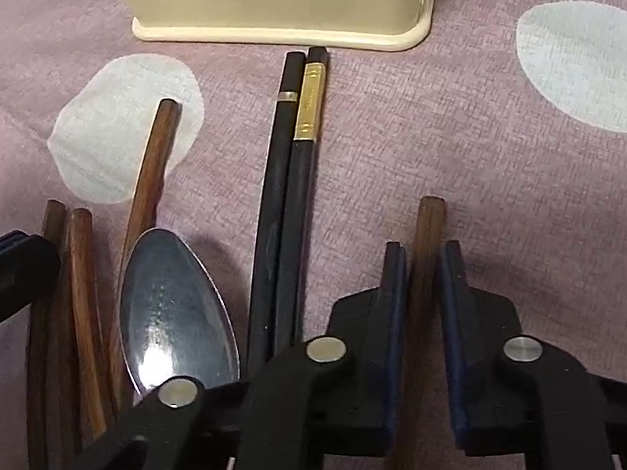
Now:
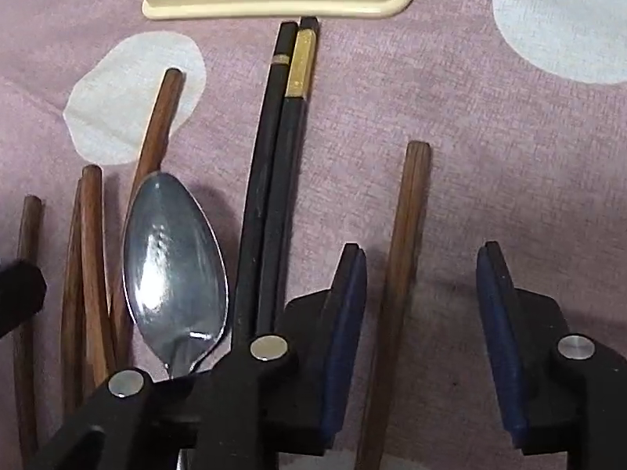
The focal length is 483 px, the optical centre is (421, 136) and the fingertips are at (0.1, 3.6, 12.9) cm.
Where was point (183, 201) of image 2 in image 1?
[184, 260]
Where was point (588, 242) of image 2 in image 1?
[619, 306]
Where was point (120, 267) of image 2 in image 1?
[117, 326]
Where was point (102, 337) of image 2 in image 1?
[102, 401]
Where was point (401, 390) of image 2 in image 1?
[426, 462]
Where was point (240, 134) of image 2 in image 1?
[244, 178]
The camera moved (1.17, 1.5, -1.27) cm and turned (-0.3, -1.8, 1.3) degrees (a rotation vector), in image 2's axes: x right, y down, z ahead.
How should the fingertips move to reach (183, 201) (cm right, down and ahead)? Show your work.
In image 1: (184, 260)
Lens distortion: too large to triangulate
Estimated depth ~ 12.5 cm
Right of the camera ~ -6.8 cm
Down from the camera ~ 1.9 cm
From the fingertips = (right, down, depth) - fingertips = (-6.8, 1.9, 12.5) - (0.1, 3.6, 12.9) = (-6.9, -1.7, -0.4) cm
Between the fingers? no
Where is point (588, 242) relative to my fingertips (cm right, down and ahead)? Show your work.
In image 1: (619, 306)
Lens distortion: too large to triangulate
Estimated depth ~ 13.3 cm
Right of the camera ~ 4.9 cm
Down from the camera ~ 3.1 cm
From the fingertips = (right, down, depth) - fingertips = (4.9, 3.1, 13.3) - (0.1, 3.6, 12.9) = (4.8, -0.5, 0.4) cm
Between the fingers? maybe
